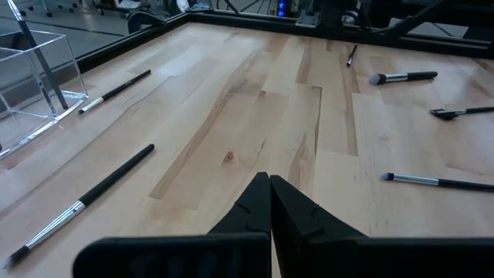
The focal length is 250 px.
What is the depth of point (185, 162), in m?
0.240
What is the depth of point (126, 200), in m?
0.201
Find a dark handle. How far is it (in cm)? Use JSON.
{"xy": [119, 173], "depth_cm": 21.9}
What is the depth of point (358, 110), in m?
0.337
